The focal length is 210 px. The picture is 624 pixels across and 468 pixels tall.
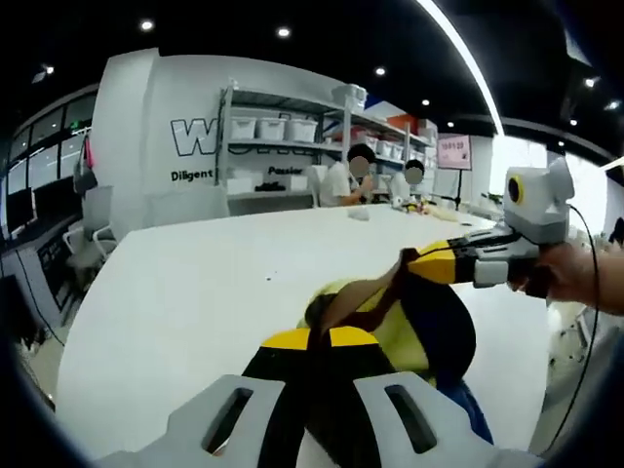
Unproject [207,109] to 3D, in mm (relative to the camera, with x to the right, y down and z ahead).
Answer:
(-1308, -1482, 1899)

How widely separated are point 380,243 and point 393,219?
40.9cm

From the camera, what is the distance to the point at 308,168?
237.6 centimetres

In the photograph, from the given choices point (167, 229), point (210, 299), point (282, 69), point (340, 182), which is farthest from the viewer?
point (282, 69)

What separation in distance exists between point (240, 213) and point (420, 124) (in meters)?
4.777

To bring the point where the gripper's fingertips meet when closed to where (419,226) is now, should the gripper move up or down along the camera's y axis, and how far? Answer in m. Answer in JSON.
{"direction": "up", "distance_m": 0.084}

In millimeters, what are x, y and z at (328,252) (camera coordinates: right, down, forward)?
(34, 53, 595)

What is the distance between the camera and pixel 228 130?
170.0 cm

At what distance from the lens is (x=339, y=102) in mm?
2589

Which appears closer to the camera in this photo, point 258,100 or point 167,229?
point 167,229

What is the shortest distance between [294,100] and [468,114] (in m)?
4.386

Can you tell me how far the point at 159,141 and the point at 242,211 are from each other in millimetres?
1375

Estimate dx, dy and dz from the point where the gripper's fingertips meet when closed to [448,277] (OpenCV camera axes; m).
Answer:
(0.118, -0.012, 0.027)

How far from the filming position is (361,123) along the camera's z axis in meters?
2.905

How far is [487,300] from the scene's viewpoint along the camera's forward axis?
1.127 ft

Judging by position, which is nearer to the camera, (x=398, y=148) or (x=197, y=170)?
(x=197, y=170)

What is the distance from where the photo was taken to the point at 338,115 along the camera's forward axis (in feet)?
8.739

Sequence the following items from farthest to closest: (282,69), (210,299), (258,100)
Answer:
1. (282,69)
2. (258,100)
3. (210,299)

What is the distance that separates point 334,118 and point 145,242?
3.060 meters

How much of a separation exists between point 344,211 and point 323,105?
1.861m

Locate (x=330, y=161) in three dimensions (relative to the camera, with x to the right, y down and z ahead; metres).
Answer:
(0.213, -1.122, 3.086)

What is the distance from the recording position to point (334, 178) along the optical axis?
170.4 centimetres

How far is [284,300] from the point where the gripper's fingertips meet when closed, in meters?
0.262

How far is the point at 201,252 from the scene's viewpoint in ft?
1.759

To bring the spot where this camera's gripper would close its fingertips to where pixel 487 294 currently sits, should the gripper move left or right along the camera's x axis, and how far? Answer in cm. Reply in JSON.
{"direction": "right", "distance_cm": 42.9}

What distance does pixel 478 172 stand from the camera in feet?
12.948
